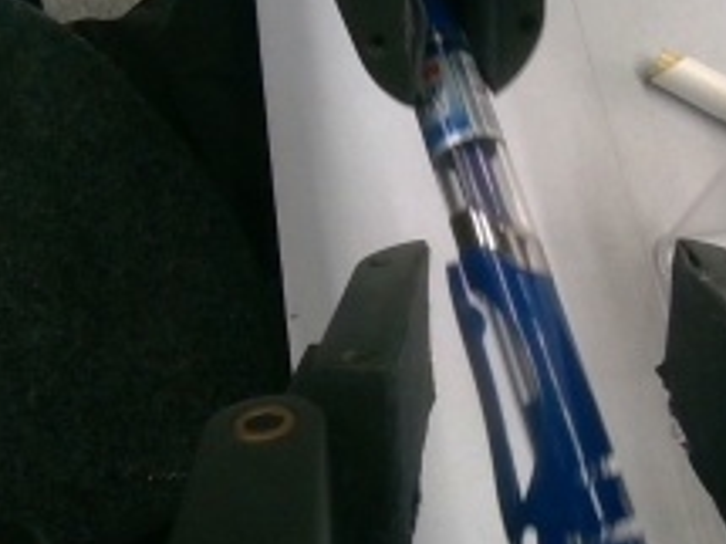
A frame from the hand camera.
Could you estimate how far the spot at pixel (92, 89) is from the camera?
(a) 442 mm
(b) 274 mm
b
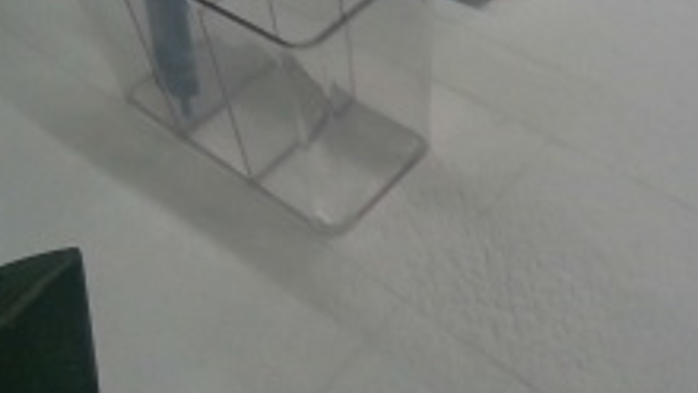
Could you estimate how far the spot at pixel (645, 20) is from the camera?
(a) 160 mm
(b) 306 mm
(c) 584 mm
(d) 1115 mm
b
